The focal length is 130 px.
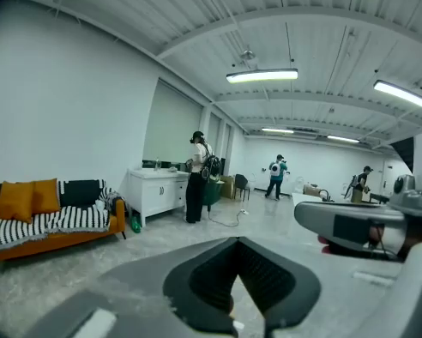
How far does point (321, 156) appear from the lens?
3793 mm

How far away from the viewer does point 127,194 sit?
1.956 metres

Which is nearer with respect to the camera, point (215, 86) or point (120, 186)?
point (120, 186)

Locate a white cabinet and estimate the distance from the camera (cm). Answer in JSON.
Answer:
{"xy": [157, 189], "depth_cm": 192.0}

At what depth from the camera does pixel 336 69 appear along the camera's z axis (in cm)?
111.0

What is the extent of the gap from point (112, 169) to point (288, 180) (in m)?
5.280

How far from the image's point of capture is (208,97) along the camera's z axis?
296.9cm

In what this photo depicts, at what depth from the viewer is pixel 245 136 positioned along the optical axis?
5162mm

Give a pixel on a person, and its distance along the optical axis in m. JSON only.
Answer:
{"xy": [197, 176], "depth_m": 1.973}

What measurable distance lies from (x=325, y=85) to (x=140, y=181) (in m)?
3.474

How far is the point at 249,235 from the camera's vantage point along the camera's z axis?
1801 millimetres

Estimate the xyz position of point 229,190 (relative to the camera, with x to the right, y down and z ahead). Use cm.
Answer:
(53.9, 62.8, 377.2)

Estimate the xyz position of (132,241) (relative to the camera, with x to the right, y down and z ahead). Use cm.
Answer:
(-98.1, 86.2, 137.3)

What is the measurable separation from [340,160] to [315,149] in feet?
3.657

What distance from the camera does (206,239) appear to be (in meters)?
1.639

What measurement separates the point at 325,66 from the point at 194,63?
2.206 metres

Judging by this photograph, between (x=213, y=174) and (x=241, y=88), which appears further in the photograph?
(x=241, y=88)

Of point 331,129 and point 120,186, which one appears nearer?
point 120,186

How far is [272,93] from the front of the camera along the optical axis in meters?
2.382
